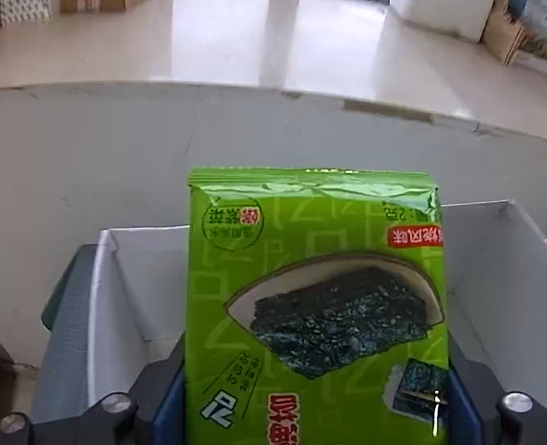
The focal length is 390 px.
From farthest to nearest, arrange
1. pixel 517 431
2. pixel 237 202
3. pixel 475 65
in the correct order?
pixel 475 65, pixel 237 202, pixel 517 431

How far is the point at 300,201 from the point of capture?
10.6 cm

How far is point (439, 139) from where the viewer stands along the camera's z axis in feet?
1.14

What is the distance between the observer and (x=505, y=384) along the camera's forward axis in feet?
0.86

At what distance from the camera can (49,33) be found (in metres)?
0.41

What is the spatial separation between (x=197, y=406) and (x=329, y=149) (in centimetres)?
30.1

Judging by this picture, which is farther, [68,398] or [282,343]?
[68,398]

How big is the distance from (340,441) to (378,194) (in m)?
0.07

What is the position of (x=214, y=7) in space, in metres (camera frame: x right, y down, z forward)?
(-0.097, -0.325, 0.521)

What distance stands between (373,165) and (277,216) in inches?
11.21

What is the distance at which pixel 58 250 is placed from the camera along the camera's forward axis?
443 mm

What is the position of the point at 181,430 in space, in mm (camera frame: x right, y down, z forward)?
(-24, 51, 85)

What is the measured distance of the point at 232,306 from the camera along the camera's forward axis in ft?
0.32

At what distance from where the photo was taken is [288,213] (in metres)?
0.10

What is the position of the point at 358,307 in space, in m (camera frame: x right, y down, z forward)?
(0.021, 0.021, 0.094)

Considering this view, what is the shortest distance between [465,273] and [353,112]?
0.18 m

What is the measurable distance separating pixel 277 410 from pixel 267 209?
0.174 ft

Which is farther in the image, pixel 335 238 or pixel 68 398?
pixel 68 398

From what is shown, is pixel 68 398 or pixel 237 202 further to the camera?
pixel 68 398

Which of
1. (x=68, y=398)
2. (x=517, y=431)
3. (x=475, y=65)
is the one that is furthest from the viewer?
(x=475, y=65)

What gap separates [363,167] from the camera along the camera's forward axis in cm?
36.9

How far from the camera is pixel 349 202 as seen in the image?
105 mm

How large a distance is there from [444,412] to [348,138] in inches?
11.66
